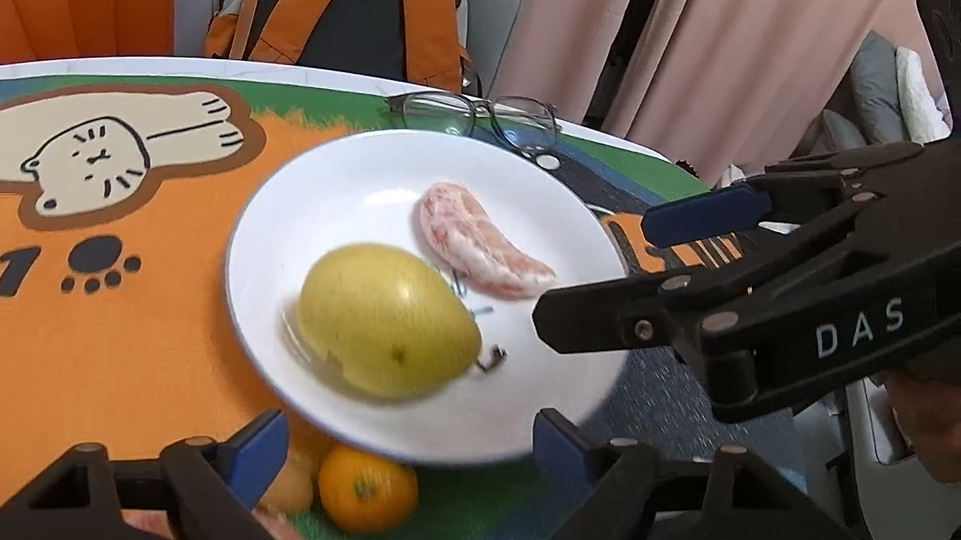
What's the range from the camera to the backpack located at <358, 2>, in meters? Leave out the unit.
0.565
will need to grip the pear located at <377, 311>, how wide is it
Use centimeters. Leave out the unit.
5.9
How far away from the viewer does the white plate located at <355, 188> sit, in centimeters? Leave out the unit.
29.0
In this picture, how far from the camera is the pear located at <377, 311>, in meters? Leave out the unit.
0.196
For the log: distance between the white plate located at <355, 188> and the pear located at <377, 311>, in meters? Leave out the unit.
0.118
